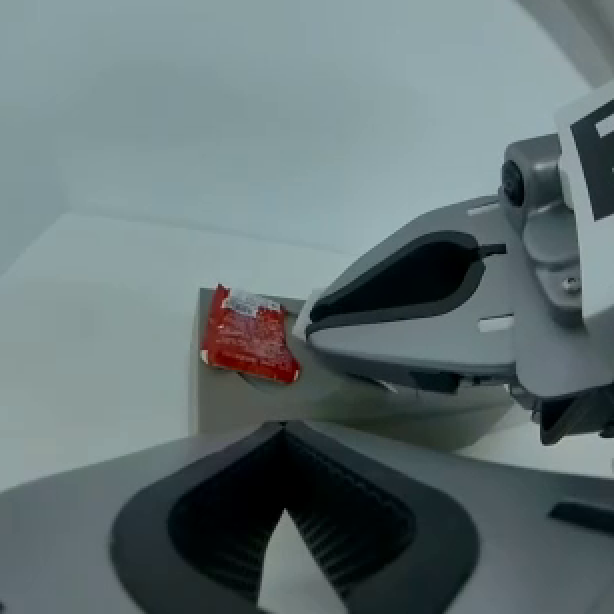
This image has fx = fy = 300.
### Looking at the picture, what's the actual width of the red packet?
approximately 5.1 cm

